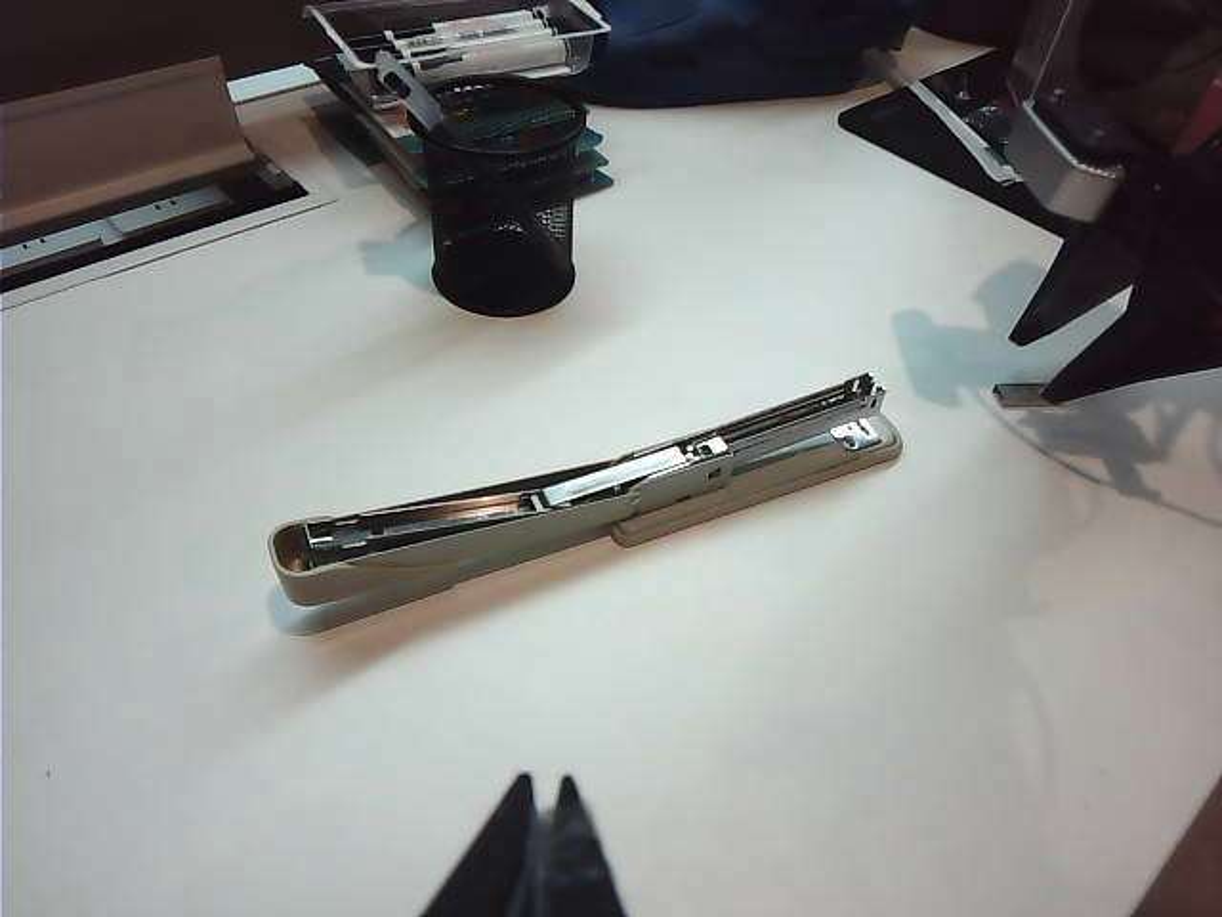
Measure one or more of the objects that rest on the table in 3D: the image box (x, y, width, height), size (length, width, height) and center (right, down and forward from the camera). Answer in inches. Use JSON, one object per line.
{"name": "beige long stapler", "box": [269, 374, 632, 232], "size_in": [11.2, 1.2, 1.7], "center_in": [0.3, 0.6, 14.9]}

